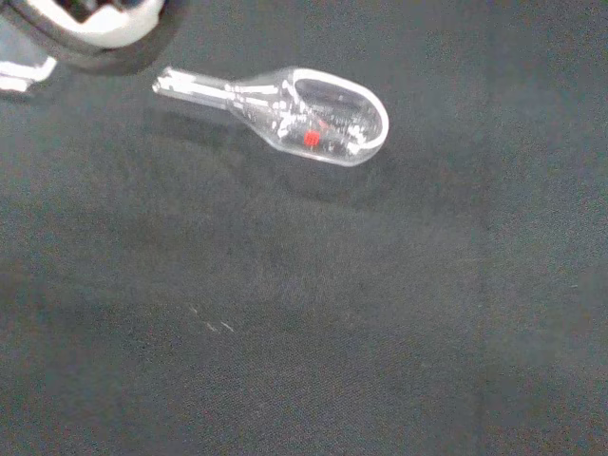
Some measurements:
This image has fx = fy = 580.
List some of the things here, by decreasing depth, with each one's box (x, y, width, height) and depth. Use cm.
- clear glass object: [0, 17, 57, 79]; 28.0 cm
- clear glass object: [153, 67, 236, 99]; 25.8 cm

